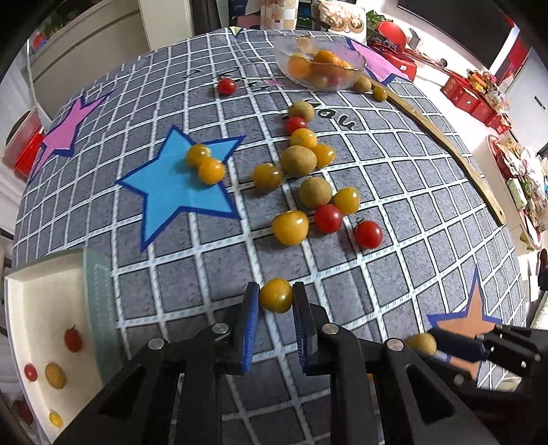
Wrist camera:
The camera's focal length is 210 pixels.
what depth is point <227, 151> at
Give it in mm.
179
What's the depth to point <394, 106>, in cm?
23.1
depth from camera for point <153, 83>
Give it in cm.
22.6
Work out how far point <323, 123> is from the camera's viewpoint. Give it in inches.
7.9
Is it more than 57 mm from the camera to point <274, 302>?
Yes.
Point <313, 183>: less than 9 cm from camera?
No.
